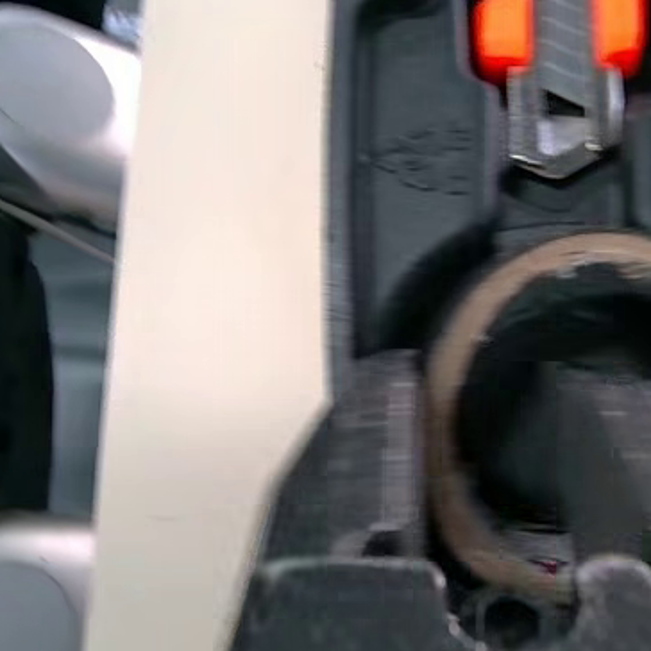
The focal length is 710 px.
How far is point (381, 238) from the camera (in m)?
0.113
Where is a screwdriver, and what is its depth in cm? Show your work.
Pixel: (558, 31)
Edge pixels: (473, 55), (642, 55)
Size in pixels = 642 - 473 = 169 px
Physical size ~ 2.8 cm
Depth = focal length * physical size / size in pixels = 710 * 2.8 / 169 = 11.8 cm
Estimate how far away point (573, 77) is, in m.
0.114
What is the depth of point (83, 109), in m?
0.322
